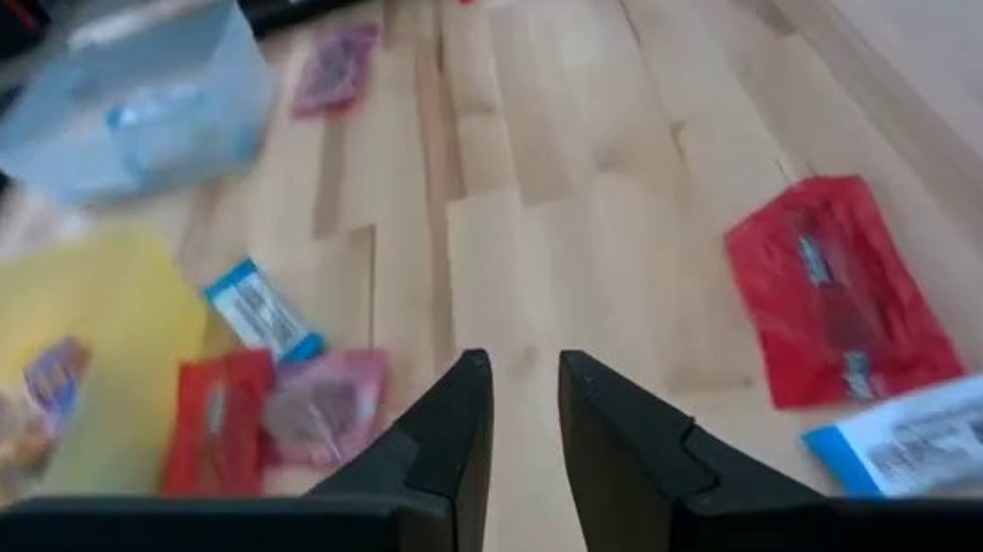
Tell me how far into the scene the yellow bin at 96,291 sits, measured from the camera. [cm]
~34.4 centimetres
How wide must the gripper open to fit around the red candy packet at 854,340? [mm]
~61 millimetres
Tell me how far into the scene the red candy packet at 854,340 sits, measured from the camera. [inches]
~8.6 inches
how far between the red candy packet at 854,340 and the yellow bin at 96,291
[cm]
~38.8 centimetres
